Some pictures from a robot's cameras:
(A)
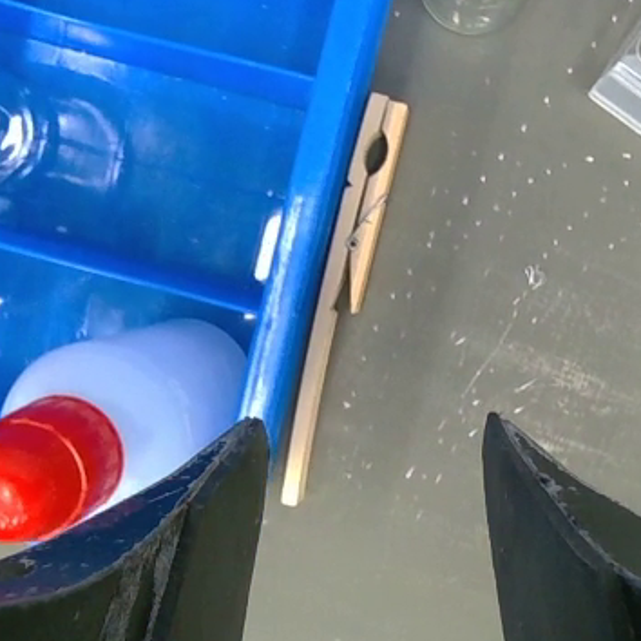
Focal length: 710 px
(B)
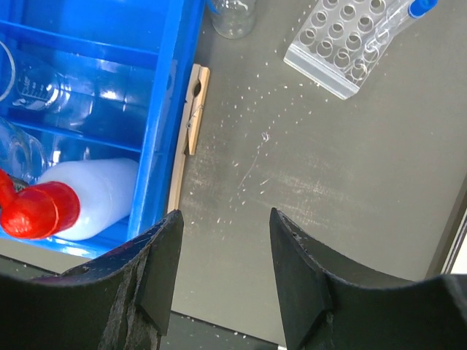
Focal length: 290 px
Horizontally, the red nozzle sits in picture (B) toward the left.
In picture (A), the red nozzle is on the left.
